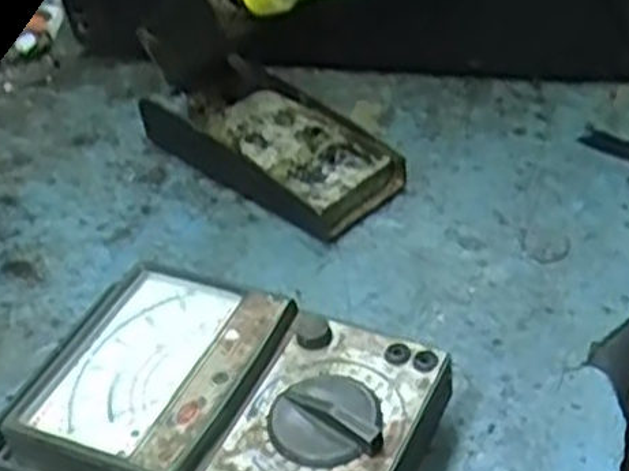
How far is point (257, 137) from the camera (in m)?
0.559
